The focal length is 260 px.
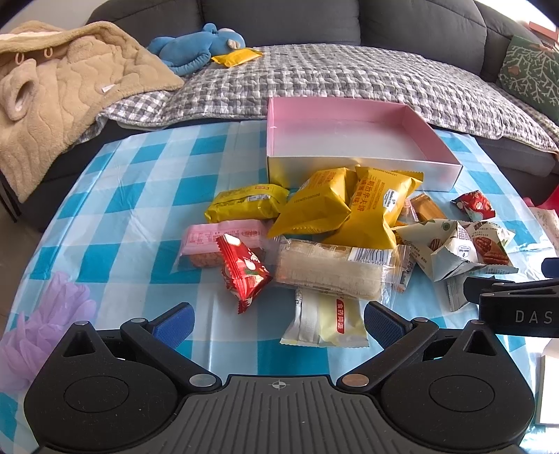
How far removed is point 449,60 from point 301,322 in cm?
112.5

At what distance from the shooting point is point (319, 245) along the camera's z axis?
20.8 centimetres

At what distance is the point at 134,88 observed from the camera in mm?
437

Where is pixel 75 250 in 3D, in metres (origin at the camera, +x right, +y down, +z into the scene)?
(-0.267, 0.011, 0.264)

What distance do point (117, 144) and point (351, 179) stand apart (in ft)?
1.482

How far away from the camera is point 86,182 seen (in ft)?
1.162

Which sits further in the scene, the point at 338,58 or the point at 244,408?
the point at 338,58

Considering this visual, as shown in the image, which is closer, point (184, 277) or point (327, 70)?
point (184, 277)

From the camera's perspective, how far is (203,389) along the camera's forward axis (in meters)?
0.057

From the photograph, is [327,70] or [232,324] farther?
[327,70]

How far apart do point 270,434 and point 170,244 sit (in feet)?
0.834

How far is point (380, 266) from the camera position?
18.2 cm

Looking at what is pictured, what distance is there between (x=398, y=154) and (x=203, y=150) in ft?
0.990

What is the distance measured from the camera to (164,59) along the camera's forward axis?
0.567 meters

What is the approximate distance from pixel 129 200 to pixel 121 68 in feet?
1.763

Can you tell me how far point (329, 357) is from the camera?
18.4 cm

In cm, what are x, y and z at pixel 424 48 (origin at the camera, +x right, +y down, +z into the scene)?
(53.9, -72.6, 66.3)

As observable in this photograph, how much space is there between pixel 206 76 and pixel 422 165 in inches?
19.83

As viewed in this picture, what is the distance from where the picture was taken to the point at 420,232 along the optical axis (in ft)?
0.665

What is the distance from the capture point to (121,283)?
0.235 metres

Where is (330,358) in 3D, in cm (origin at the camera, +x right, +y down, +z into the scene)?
(3.8, 8.9, 18.4)

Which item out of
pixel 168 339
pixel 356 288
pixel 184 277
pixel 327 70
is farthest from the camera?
pixel 327 70

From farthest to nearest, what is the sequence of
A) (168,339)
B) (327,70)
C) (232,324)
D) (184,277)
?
1. (327,70)
2. (184,277)
3. (232,324)
4. (168,339)
